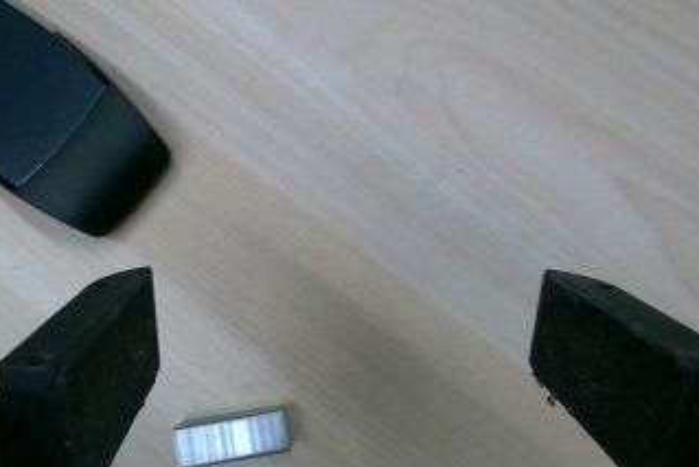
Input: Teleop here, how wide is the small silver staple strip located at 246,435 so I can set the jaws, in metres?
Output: About 0.013 metres.
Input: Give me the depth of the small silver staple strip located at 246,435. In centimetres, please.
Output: About 14.0 centimetres.
